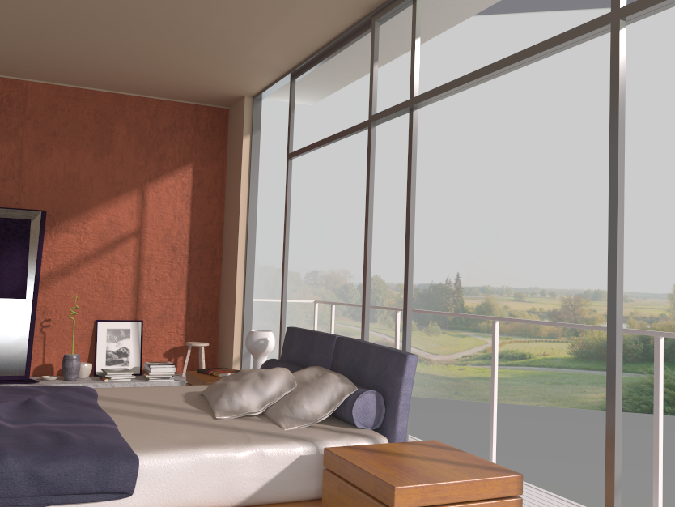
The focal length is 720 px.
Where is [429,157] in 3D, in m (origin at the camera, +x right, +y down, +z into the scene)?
(3.07, -3.21, 23.90)

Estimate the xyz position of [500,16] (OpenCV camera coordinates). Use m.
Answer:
(5.40, -7.84, 23.52)

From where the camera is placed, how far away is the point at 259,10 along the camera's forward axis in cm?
500

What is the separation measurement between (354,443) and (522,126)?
21.4 metres

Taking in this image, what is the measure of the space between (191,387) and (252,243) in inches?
112

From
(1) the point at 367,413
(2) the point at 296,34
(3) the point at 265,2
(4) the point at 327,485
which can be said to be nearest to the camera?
(4) the point at 327,485

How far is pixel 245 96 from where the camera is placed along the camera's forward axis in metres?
7.36

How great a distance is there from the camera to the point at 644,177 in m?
22.1

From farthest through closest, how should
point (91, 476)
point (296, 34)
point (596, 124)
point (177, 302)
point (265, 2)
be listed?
point (596, 124) → point (177, 302) → point (296, 34) → point (265, 2) → point (91, 476)

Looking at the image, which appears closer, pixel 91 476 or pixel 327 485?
pixel 91 476

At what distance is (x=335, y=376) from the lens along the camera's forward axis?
3.72 m

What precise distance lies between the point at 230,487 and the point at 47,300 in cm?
474

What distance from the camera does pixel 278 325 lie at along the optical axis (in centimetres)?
2499

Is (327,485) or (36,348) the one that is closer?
(327,485)

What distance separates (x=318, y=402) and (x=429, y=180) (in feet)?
68.2

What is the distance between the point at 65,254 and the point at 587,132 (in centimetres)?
1917

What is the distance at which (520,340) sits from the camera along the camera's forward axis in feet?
75.0

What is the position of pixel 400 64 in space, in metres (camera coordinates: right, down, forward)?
(2.14, -6.45, 24.33)

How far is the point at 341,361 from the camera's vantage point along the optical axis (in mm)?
4095

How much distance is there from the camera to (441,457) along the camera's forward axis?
9.79ft

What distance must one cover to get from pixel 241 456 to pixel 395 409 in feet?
2.67

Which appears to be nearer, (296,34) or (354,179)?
(296,34)

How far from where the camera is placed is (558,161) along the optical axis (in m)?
22.8
